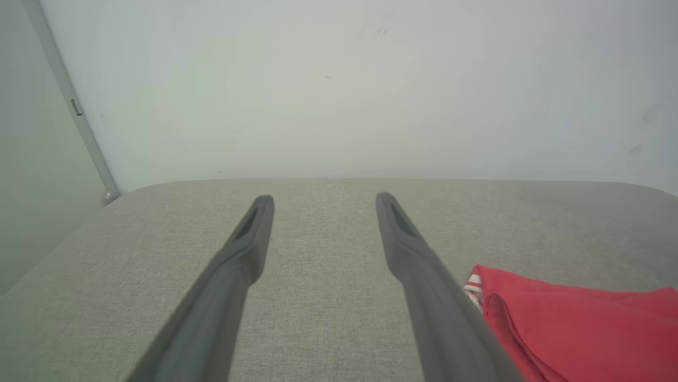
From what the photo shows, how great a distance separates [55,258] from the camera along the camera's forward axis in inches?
12.12

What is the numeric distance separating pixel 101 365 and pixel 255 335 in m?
0.124

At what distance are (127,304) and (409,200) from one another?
0.373 metres

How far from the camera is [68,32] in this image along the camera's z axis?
1.616 ft

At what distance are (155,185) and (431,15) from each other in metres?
0.625

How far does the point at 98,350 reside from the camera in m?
0.209

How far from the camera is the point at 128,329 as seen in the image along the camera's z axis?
0.225 m

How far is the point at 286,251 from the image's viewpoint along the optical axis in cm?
30.9

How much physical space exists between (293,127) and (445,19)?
1.263 feet

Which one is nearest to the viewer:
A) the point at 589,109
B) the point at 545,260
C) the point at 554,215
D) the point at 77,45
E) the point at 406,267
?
the point at 406,267

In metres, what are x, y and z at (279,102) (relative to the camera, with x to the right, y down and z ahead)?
(-0.128, -0.179, 0.581)

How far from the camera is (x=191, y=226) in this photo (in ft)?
1.155

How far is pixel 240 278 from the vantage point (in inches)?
2.86

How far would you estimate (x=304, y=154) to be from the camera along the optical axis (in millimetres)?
644

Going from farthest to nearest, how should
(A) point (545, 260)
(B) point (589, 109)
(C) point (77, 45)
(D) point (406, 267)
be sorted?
(B) point (589, 109), (C) point (77, 45), (A) point (545, 260), (D) point (406, 267)

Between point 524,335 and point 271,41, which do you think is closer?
point 524,335

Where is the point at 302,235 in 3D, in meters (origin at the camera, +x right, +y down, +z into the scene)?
(-0.044, 0.069, 0.334)

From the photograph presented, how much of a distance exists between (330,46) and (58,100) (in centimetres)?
57.8

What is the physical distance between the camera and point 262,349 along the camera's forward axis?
0.213m

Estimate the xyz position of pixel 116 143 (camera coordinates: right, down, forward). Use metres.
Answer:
(-0.540, -0.095, 0.624)

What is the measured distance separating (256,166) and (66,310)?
17.90 inches

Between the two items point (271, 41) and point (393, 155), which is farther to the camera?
point (393, 155)

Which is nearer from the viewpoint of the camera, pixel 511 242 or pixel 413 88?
pixel 511 242
